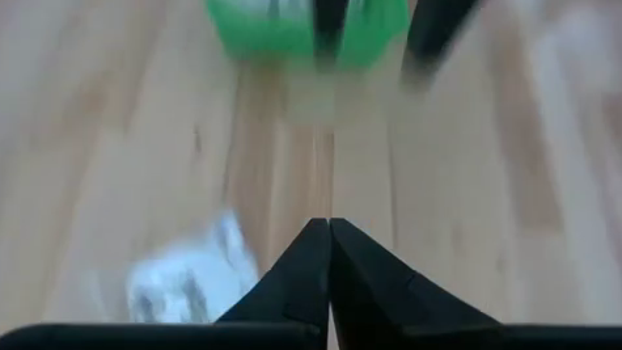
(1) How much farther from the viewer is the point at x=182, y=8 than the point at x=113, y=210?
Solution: ~0.088 m
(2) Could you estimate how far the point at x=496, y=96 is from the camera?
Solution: ~0.375 m
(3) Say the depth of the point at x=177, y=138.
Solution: ~0.316 m
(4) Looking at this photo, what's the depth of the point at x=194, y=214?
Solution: ~0.293 m
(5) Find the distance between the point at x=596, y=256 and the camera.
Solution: ~0.319 m
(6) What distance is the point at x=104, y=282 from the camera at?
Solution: ~0.265 m
